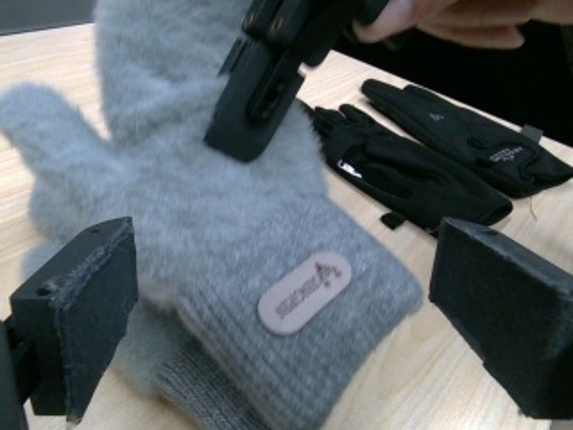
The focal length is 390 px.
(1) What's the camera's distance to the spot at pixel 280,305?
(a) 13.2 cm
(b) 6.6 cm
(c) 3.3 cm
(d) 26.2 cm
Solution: a
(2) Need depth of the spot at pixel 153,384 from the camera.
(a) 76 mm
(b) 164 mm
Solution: b
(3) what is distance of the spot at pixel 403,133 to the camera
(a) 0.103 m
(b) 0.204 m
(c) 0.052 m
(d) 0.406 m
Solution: d
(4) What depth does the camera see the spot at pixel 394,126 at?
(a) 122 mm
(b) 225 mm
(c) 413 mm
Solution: c
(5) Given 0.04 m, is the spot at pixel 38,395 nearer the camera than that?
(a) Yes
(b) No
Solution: b
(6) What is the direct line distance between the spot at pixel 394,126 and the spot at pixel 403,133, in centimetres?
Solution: 1.3 cm
